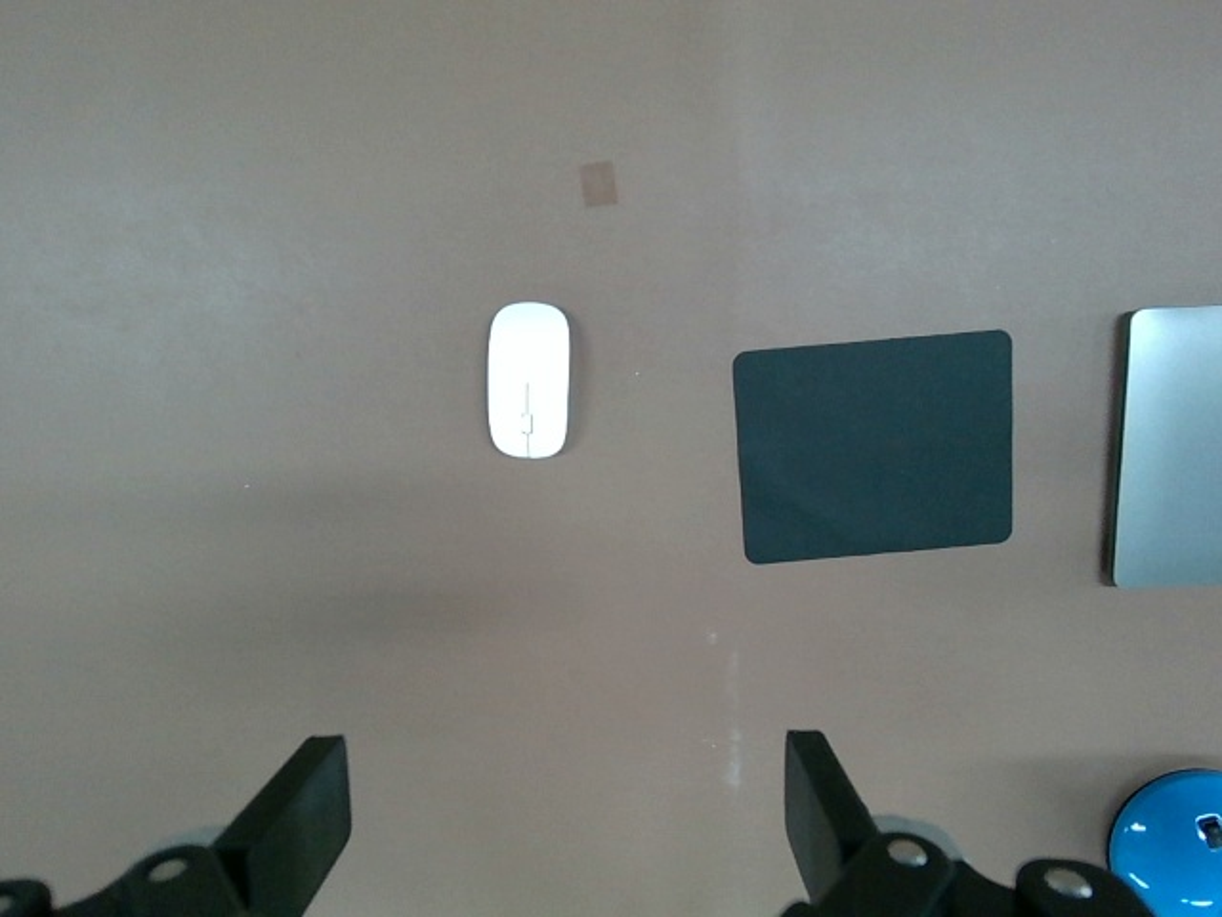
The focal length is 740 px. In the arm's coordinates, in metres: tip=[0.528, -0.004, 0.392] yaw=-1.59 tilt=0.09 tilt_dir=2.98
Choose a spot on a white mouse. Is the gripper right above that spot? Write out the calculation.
White mouse: pixel (527, 342)
Where the gripper would land: (610, 454)
Gap right in the picture ~ -0.058 m
Gap up in the picture ~ 0.085 m
Picture right, in the arm's axes = (cos(yaw), sin(yaw)) = (cos(-1.59), sin(-1.59)) = (-0.019, -1.000)
Picture up, in the arm's axes = (-sin(yaw), cos(yaw)) = (1.000, -0.019)
Move = gap right * picture right + gap up * picture up = -0.058 * (-0.019, -1.000) + 0.085 * (1.000, -0.019) = (0.086, 0.056) m
New position = tip + move = (0.528, -0.004) + (0.086, 0.056) = (0.614, 0.052) m
Distance to move = sqrt(0.086**2 + 0.056**2) = 0.103 m
Lined up (within 0.02 m)? 0.103 >= 0.02, so no
